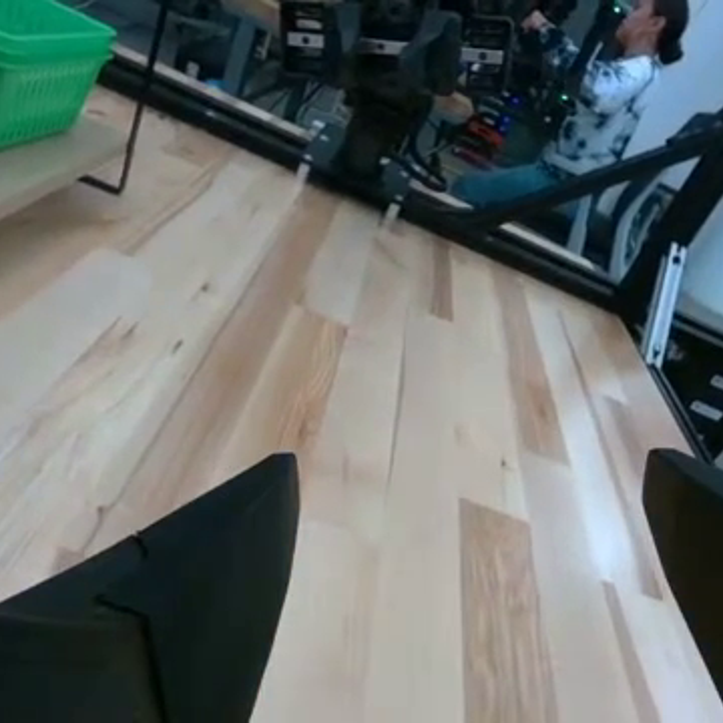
Q1. Q: in the tool frame, how should the end effector translate to align with the green basket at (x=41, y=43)?
A1. 215 millimetres left and 103 millimetres up to line up with the green basket.

Q2. find the forward offset of the plank at (x=507, y=649) from the fingertips along the approach axis
A2. Approximately 143 millimetres.

Q3. If you want to line up with the plank at (x=507, y=649), is it a left or a right move?
A3. Looks like right.

Q4. Distance from the jaw tips to the green basket along the approach axis?
A4. 296 millimetres or so.

